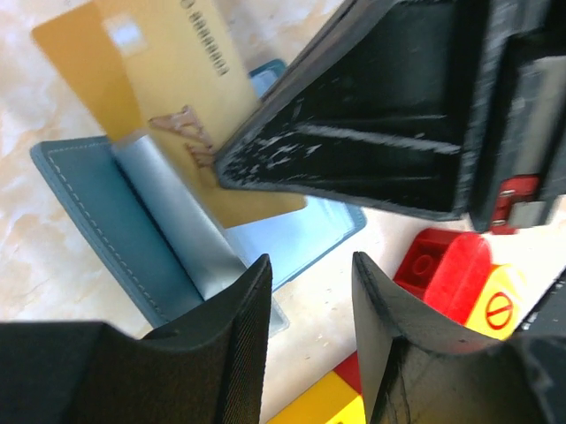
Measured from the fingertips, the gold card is 90 mm away.
